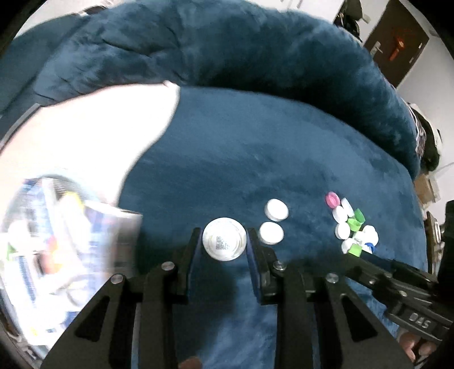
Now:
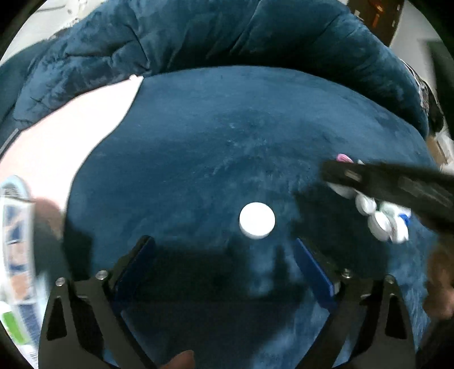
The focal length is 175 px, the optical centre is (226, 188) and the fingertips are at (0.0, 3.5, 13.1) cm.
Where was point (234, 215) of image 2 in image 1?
[256, 229]
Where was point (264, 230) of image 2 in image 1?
[275, 241]
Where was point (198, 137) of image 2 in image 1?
[230, 162]
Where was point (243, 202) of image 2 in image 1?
[262, 220]
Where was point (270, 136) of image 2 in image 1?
[283, 171]
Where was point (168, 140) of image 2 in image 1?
[206, 160]
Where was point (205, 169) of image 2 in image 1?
[236, 192]
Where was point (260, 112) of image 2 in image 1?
[278, 147]
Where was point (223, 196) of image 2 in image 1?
[248, 214]
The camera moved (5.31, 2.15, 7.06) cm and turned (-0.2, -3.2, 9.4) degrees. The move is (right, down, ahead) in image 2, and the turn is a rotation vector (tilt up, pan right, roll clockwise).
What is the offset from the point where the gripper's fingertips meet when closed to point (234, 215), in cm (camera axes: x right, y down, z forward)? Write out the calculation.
In image 1: (256, 229)
Lens distortion: small
Corrected for the turn = (256, 229) rotated by (0.2, 3.2, -9.4) degrees = (272, 223)
Parallax in x = 272 - 234 = 38 px
Pixels from centre = 272 - 226 = 46 px
Depth = (focal length · move right - pixels from centre · move ahead) / parallax = (175 · 5.31 - 46 · 7.06) / 38 = (929.25 - 324.76) / 38 = 604.49 / 38 = 15.9 cm
Right of the camera = (x - centre x) · depth / focal length = (234 - 226) · 15.9 / 175 = 0.7 cm
Down from the camera = (y - centre y) · depth / focal length = (215 - 188) · 15.9 / 175 = 2.5 cm
Offset = (right, down, depth) - fingertips = (0.7, 2.5, 15.9) - (0.0, 3.5, 13.1) = (0.7, -1.0, 2.8) cm
Between the fingers? no
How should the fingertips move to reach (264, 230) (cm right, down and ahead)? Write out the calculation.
In image 1: (275, 241)
Lens distortion: too large to triangulate
Depth by eye ≈ 14.1 cm
Right of the camera ≈ 3.2 cm
Down from the camera ≈ 3.5 cm
Offset = (right, down, depth) - fingertips = (3.2, 3.5, 14.1) - (0.0, 3.5, 13.1) = (3.2, 0.0, 1.0) cm
Between the fingers? maybe
